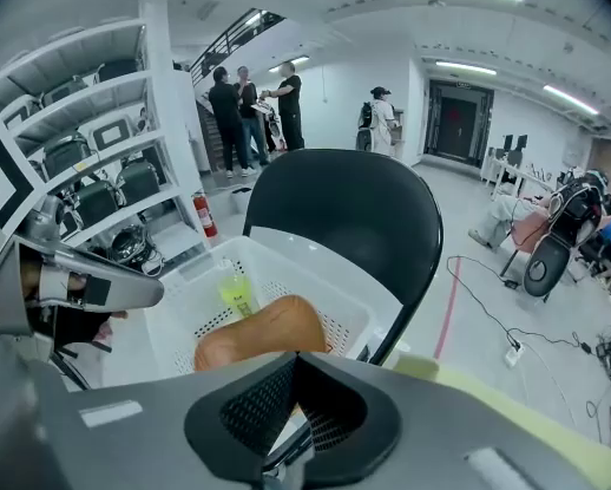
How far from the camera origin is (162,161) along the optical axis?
132.9 centimetres

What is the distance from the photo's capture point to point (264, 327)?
0.344 meters

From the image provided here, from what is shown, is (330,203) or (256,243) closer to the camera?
(330,203)

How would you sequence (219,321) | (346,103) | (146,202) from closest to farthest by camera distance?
(219,321) → (146,202) → (346,103)

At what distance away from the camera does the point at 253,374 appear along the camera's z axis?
0.070 metres

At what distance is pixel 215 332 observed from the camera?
30.7 cm

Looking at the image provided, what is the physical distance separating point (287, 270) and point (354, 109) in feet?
14.461

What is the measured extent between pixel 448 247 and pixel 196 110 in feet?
14.124

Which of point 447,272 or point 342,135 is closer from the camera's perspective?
point 447,272

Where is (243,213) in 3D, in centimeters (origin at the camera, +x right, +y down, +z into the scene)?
(-73.5, -38.9, 206.2)

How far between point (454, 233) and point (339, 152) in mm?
1900

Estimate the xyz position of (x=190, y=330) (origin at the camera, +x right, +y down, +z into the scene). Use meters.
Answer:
(-0.279, 0.201, 0.355)

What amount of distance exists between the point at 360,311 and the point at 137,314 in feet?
4.791

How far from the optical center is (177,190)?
3.649 feet

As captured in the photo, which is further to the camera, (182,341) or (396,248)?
(182,341)

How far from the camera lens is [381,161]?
0.261 meters

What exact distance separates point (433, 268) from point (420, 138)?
5.487 m

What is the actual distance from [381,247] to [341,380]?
0.747 feet

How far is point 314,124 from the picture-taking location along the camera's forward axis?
415.1 cm

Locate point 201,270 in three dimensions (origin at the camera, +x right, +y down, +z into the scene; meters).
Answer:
(-0.227, 0.053, 0.351)

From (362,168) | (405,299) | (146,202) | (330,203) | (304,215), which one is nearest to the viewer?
(405,299)

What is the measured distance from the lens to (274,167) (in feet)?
1.306

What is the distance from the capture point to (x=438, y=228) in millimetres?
210
